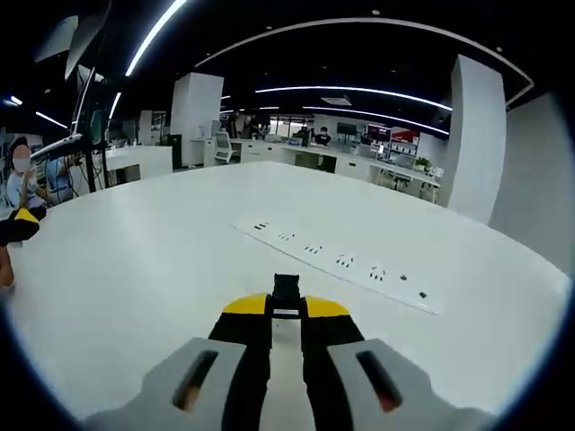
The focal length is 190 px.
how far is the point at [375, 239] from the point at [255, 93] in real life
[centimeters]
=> The distance is about 557.4cm.
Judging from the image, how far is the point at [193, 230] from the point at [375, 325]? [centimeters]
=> Roughly 25.0cm.
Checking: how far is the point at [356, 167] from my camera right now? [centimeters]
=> 197.2cm.
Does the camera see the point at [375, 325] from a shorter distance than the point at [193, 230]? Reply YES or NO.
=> YES
